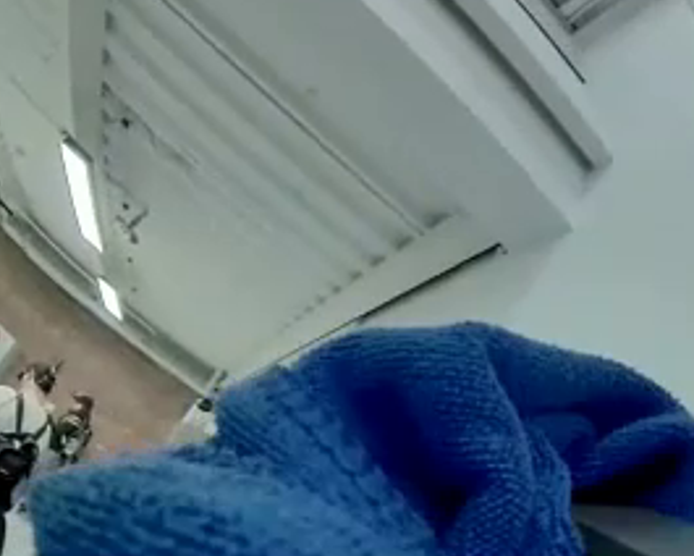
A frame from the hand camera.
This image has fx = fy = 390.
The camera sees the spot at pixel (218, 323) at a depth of 4.05 metres.
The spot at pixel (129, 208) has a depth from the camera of 2.41 metres.
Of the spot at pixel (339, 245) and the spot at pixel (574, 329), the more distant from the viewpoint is the spot at pixel (339, 245).
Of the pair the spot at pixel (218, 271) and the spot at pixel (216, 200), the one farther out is the spot at pixel (218, 271).
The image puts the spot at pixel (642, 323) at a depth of 0.52 metres.
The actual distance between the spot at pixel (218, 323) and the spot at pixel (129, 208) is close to 1.84 metres.
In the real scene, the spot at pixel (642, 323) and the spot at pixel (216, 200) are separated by 2.21 metres, point to point.
